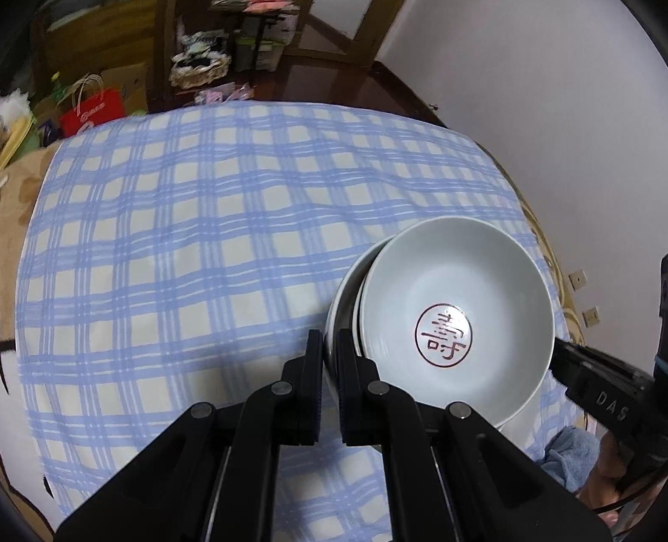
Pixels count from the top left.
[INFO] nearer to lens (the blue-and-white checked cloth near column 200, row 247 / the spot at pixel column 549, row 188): The blue-and-white checked cloth near column 200, row 247.
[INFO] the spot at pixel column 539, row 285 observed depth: 122 mm.
